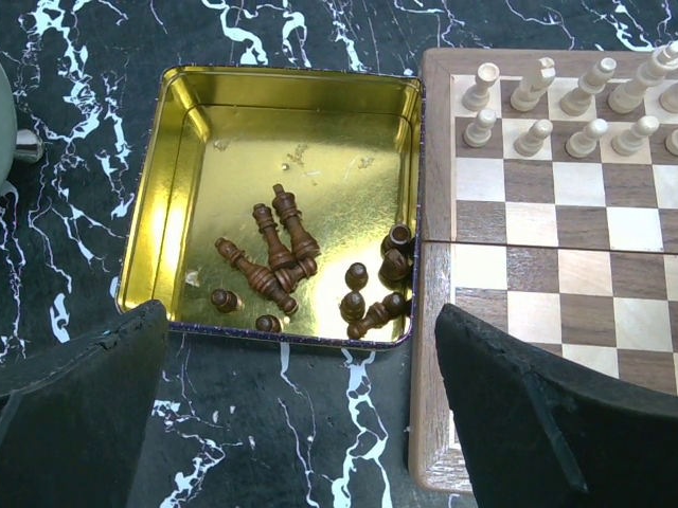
Operator: distance from camera to the spot at x=226, y=296 in inches? Digits only.
Robot: 11.2
Operator: distance from camera to the spot at x=584, y=236 in inches? Digits only.
Robot: 11.4
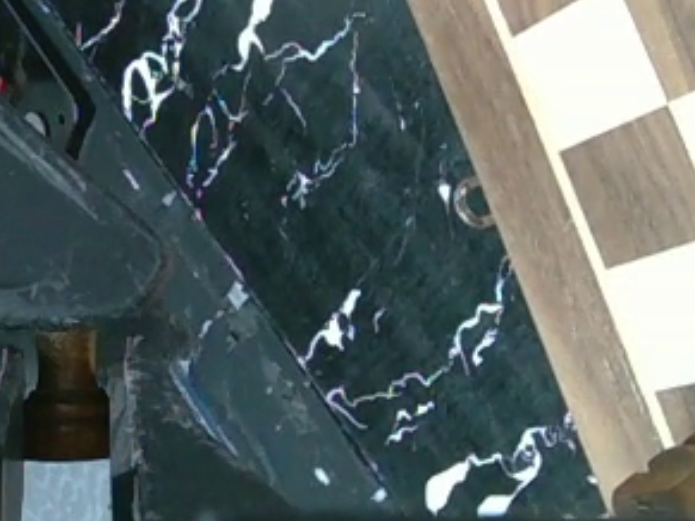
Operator: distance from camera to the spot at x=440, y=20 in inches? Digits only.
Robot: 11.2
Operator: distance from camera to the spot at x=488, y=37 in inches? Digits only.
Robot: 10.9
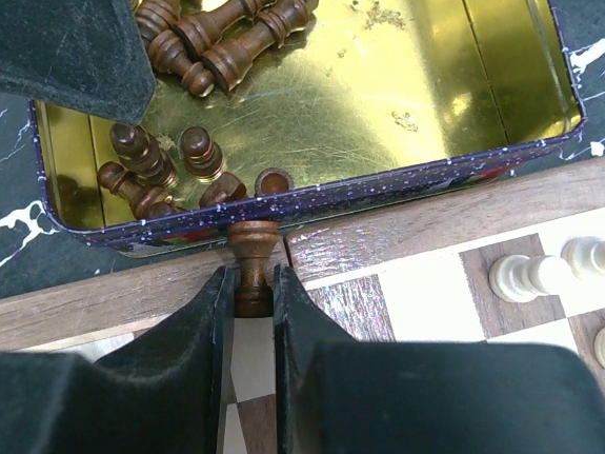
Operator: distance from camera to the spot at x=277, y=56 in inches? Digits only.
Robot: 7.6
Operator: distance from camera to the spot at x=374, y=65 in inches? Digits only.
Robot: 7.6
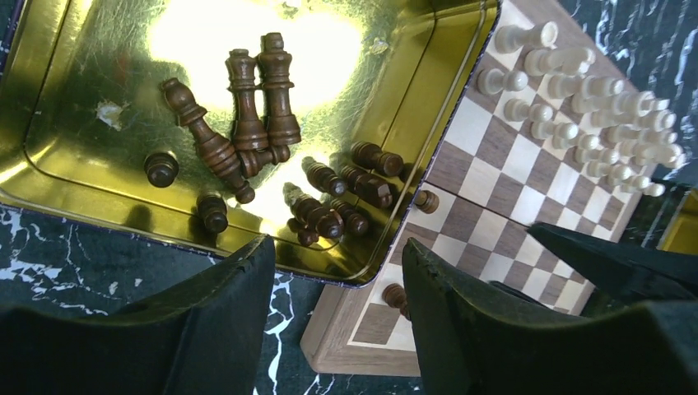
Operator: distance from camera to the spot at x=397, y=227 in inches? Digits only.
Robot: 7.5
Operator: distance from camera to the spot at x=457, y=81 in inches? Digits only.
Robot: 7.4
